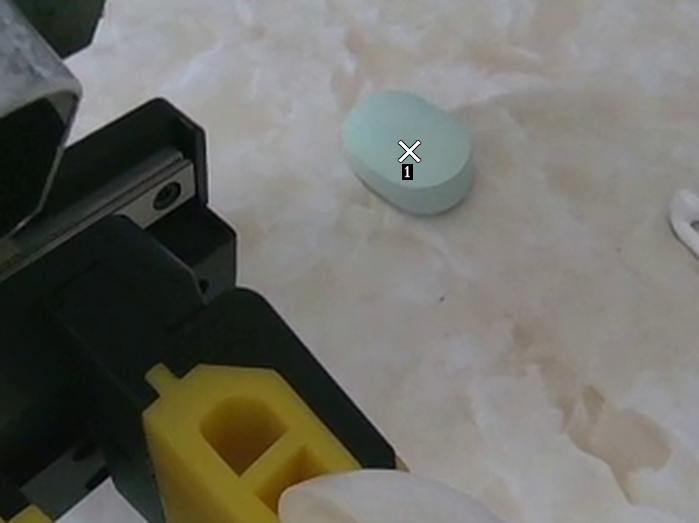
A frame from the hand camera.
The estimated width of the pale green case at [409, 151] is 0.061 m.
